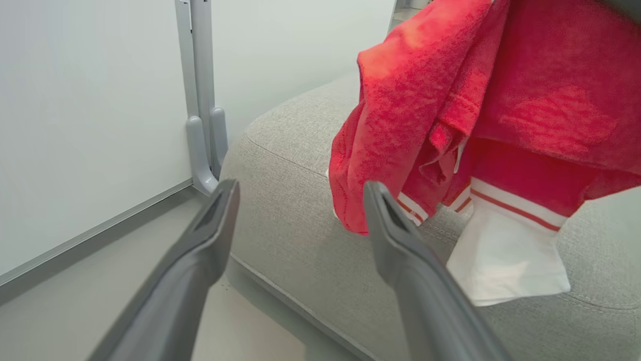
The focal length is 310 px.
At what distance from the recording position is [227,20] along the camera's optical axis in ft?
2.245

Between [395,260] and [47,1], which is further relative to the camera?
[47,1]

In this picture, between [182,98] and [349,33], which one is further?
[349,33]

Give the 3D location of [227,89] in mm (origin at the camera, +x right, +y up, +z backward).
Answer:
(-232, 229, -766)

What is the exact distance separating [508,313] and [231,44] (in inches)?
28.63

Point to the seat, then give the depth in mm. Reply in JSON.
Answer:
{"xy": [292, 139], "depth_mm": 457}

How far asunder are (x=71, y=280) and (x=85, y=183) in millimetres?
212

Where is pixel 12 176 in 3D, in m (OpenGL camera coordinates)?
(-0.506, 0.009, -0.448)

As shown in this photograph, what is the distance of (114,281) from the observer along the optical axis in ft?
1.941

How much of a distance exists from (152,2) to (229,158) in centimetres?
32.8

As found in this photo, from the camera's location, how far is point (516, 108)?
198mm

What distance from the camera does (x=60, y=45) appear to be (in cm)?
44.3

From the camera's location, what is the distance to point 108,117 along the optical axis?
551 mm

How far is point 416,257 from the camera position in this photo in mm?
83

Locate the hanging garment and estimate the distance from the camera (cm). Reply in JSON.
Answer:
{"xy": [522, 81], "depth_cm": 19.4}

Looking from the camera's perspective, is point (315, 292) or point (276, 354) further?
point (276, 354)

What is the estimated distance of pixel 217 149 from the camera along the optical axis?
798 millimetres

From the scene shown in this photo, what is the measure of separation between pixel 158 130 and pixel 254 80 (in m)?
0.301

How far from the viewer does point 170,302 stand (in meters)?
0.064
